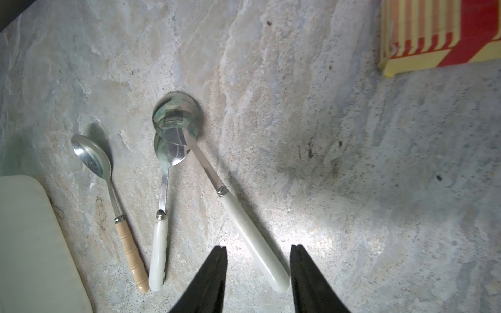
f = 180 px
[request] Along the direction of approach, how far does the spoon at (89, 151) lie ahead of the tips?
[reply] 3.8 in
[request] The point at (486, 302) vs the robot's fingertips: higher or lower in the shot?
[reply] lower
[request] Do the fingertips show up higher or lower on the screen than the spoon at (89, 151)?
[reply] lower
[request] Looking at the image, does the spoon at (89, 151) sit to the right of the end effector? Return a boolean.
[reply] false
